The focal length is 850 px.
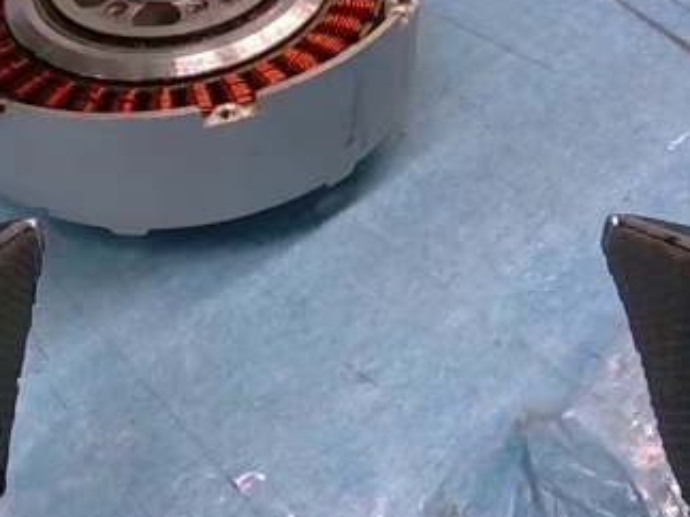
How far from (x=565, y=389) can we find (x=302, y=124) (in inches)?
2.17

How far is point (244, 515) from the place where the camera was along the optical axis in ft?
0.38

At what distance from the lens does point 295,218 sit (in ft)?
0.49

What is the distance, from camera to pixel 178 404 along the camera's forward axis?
126 millimetres

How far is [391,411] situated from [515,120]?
68 millimetres

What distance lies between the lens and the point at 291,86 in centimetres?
12.5

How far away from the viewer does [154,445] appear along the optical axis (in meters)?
0.12

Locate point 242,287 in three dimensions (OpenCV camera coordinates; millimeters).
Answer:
(-17, 5, 140)

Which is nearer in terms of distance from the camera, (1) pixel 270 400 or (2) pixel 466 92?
(1) pixel 270 400

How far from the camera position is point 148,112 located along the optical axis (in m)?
0.13

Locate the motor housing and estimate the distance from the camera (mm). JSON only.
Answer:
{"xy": [180, 48], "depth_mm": 136}

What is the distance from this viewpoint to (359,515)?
0.12 m

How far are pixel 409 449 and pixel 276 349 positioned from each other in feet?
0.08

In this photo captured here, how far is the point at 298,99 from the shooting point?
4.98 inches

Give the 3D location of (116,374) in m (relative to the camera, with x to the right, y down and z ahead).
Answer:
(-0.035, 0.018, 0.129)

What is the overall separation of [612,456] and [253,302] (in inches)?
2.25

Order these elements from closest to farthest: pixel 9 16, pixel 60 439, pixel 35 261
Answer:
pixel 35 261 → pixel 60 439 → pixel 9 16

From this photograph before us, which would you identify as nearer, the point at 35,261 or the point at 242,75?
the point at 35,261
